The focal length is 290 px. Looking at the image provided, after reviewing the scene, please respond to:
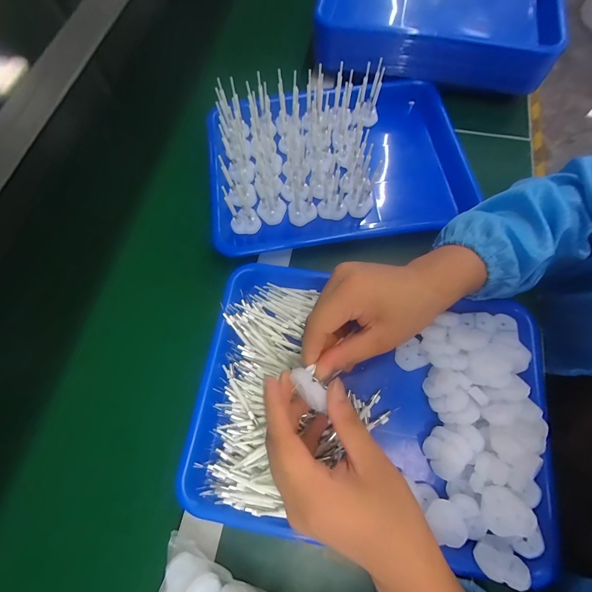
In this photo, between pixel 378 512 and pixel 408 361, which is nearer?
pixel 378 512

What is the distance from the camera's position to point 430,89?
42.3 centimetres

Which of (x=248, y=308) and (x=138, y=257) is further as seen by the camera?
(x=138, y=257)

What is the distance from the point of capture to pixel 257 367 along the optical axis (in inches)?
11.86

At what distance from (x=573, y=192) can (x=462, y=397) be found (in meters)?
0.22

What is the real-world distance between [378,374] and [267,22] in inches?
60.74

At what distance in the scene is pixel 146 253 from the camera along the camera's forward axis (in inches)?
30.56

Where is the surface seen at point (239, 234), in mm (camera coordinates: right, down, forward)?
(-72, -79, 369)

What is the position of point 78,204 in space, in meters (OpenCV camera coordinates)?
(-0.517, -0.218, 0.686)

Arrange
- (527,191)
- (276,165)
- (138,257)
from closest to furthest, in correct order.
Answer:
1. (527,191)
2. (276,165)
3. (138,257)

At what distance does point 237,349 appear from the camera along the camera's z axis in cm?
31.0

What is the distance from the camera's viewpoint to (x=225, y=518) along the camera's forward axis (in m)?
0.25

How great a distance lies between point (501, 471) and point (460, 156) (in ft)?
1.20

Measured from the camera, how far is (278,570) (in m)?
0.27

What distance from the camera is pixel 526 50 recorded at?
38.0cm

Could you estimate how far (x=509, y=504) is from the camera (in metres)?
0.24

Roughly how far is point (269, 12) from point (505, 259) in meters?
1.48

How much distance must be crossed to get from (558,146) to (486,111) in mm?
1310

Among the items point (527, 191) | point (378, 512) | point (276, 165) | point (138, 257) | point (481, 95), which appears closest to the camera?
point (378, 512)

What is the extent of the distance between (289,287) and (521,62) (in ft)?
1.44

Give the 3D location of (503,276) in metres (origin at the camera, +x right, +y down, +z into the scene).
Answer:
(0.190, -0.018, 0.264)

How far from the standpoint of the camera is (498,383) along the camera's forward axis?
0.898ft
